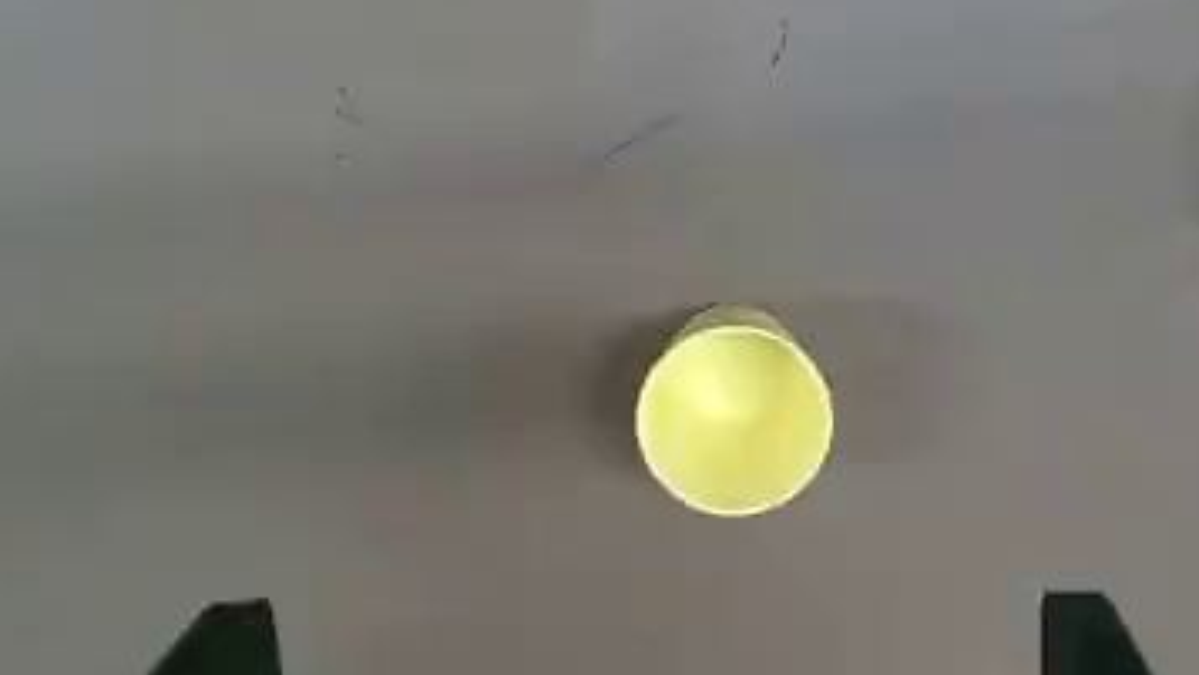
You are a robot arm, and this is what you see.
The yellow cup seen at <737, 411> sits 53.4 cm from the camera.
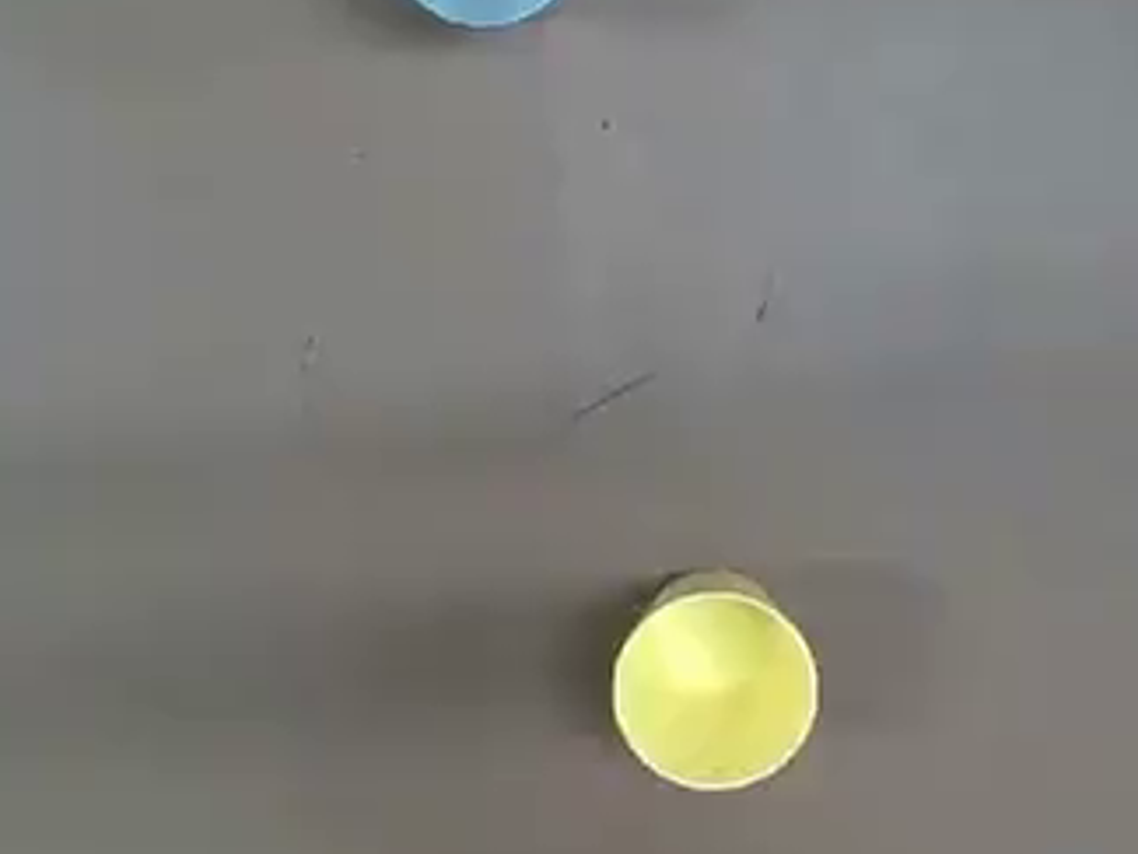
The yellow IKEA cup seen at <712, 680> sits 53.4 cm from the camera.
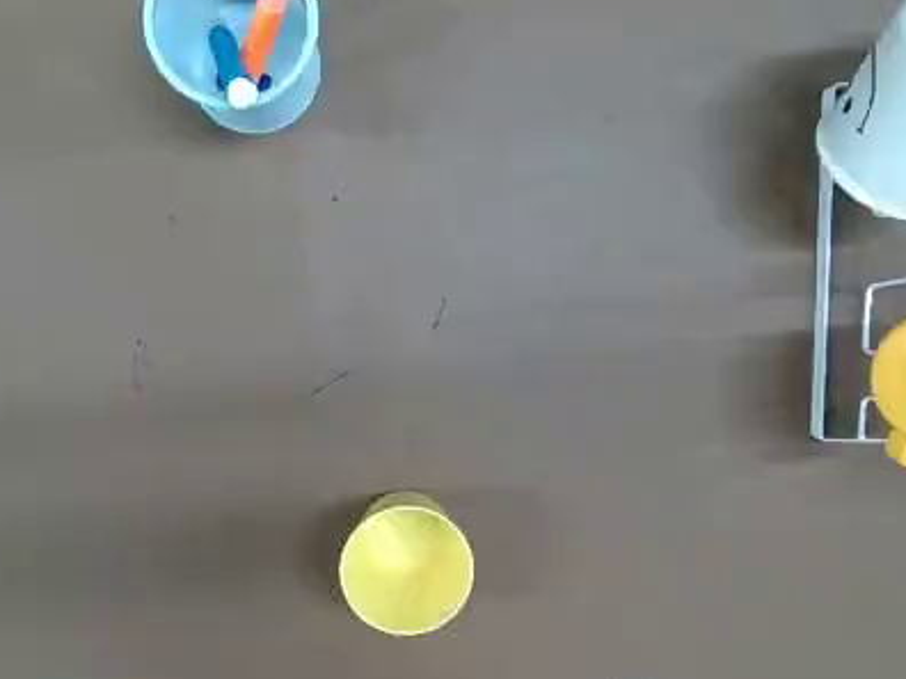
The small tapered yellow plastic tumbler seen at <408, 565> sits 53.0 cm from the camera.
